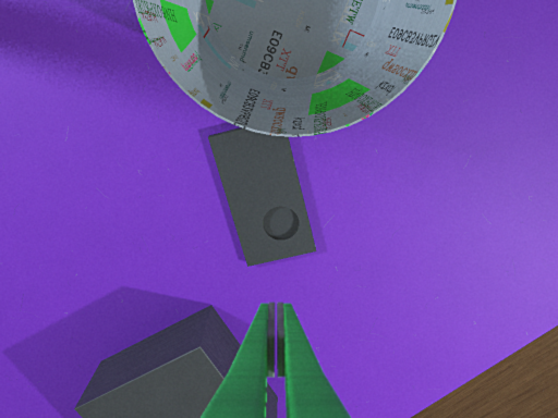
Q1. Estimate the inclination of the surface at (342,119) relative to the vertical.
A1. 6°

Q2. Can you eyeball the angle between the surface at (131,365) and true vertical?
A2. 0°

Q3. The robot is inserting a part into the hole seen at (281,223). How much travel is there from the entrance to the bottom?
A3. 0.7cm

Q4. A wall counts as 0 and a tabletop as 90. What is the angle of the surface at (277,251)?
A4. 90°

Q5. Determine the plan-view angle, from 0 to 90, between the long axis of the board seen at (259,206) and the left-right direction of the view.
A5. 76°

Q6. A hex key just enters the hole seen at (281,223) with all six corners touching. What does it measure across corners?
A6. 3.9cm

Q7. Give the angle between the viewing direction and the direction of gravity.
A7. 20°

